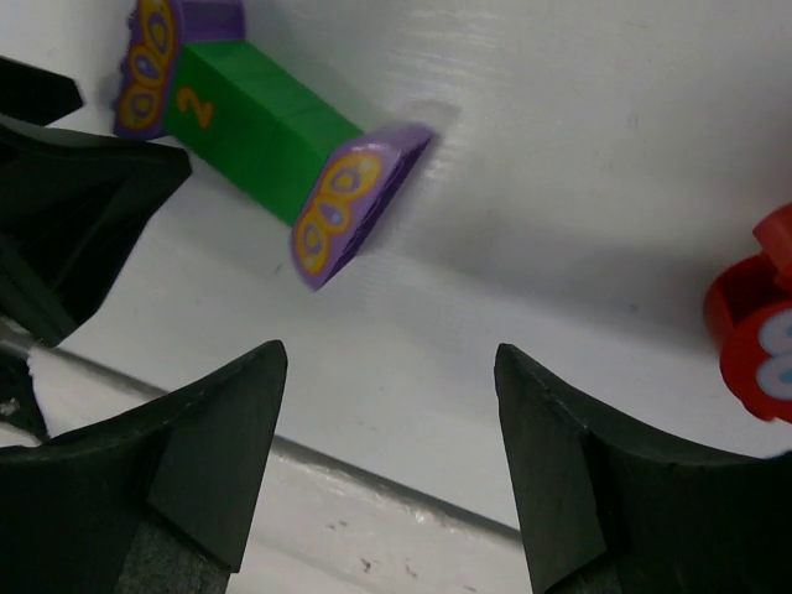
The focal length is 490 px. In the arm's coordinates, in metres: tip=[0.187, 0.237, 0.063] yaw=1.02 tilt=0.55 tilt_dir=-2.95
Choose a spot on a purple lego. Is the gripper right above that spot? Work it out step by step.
Purple lego: at (163, 25)
Where the gripper would land: (443, 284)
Gap right in the image ≈ -0.082 m
Gap up in the image ≈ 0.092 m
Image right, in the arm's axes = (cos(yaw), sin(yaw)) = (cos(1.02), sin(1.02)) = (0.523, 0.852)
Image up, in the arm's axes = (-sin(yaw), cos(yaw)) = (-0.852, 0.523)
Move = gap right × image right + gap up × image up = -0.082 × (0.523, 0.852) + 0.092 × (-0.852, 0.523) = (-0.121, -0.022) m
Goal = tip + move = (0.187, 0.237) + (-0.121, -0.022) = (0.066, 0.215) m
Length of the move = √((-0.121)² + (-0.022)²) = 0.123 m
Lined up (within 0.02 m)? 0.123 ≥ 0.02, so no
